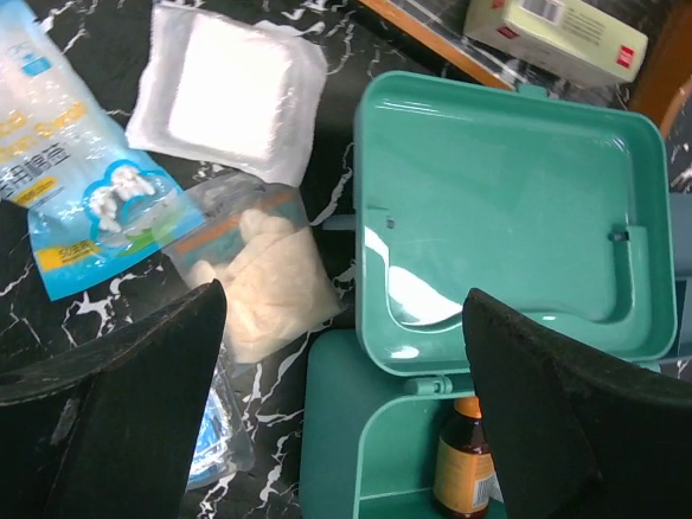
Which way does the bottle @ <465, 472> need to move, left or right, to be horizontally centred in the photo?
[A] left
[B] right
A
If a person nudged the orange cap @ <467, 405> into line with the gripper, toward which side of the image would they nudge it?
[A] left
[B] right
A
